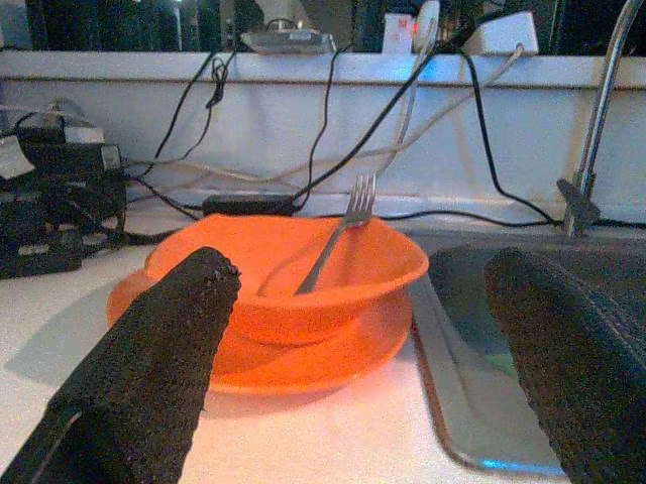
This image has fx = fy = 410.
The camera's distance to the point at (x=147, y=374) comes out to 0.063 metres.
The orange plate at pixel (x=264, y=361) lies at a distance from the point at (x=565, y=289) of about 0.209 metres.
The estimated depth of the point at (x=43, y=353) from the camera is 0.284 metres.
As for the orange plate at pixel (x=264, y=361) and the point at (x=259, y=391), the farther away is the orange plate at pixel (x=264, y=361).
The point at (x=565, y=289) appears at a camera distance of 0.076 metres.
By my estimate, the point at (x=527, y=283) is 0.085 metres from the camera.
